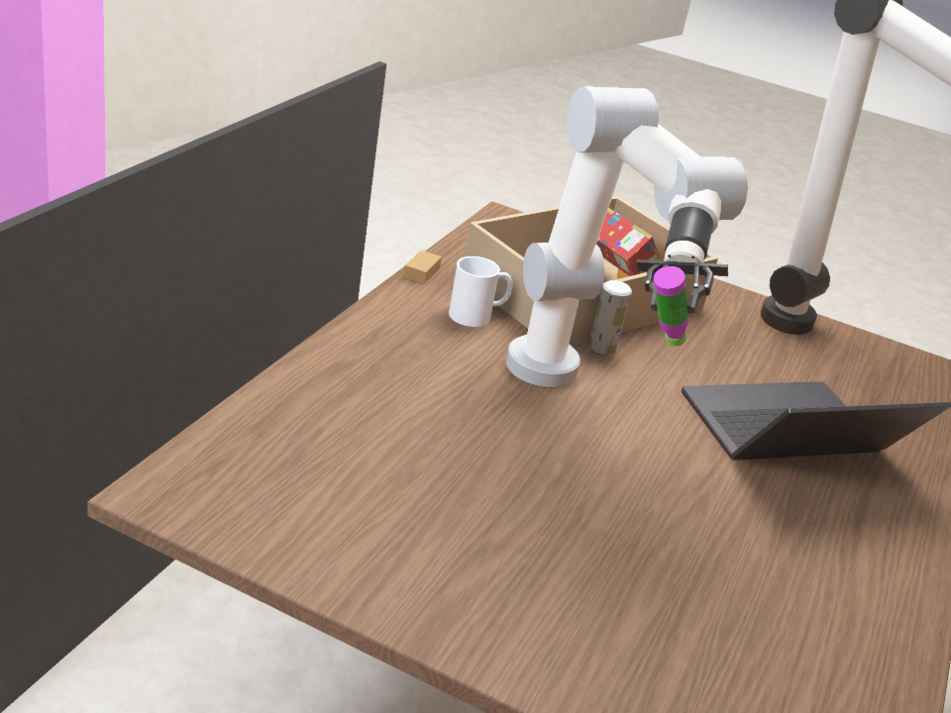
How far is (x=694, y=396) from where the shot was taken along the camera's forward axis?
2.02 metres

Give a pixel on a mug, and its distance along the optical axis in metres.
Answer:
[476, 291], 2.090 metres

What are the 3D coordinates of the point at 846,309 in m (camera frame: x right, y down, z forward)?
(1.347, -0.171, 4.144)

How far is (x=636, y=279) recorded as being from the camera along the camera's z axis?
214.2cm

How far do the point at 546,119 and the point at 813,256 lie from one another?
3.26 m

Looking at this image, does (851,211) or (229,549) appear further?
(851,211)

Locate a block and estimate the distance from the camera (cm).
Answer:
(422, 266), 223.7 cm

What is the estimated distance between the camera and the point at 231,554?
59.86 inches

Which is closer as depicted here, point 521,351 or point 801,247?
point 521,351

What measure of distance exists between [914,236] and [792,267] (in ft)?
9.49

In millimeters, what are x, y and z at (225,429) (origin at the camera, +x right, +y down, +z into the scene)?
(-383, 111, 1747)

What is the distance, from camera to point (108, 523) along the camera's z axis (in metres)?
1.56

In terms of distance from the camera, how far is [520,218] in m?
2.30

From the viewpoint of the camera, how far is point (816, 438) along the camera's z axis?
1.86 meters

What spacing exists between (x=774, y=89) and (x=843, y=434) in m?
4.88

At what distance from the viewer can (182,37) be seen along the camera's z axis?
14.119 feet

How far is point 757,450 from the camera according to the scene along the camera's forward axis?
1.87 metres

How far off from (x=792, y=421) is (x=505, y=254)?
657mm

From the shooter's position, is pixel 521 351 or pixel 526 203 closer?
pixel 521 351
